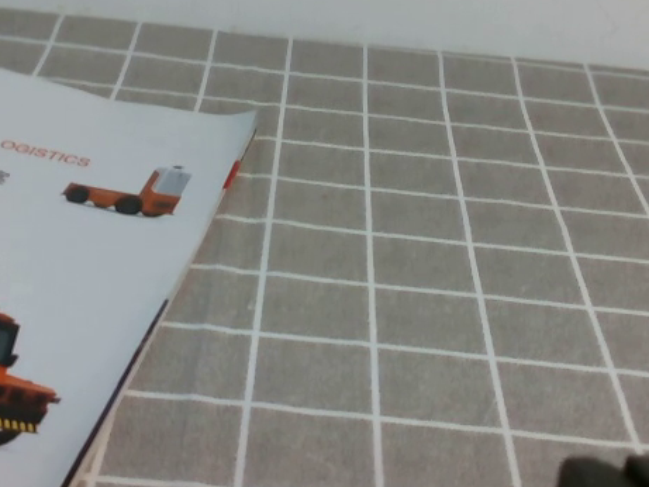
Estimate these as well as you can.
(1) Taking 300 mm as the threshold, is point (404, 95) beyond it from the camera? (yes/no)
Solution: yes
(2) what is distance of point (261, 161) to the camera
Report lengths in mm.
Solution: 443 mm
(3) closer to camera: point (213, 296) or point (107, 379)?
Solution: point (107, 379)
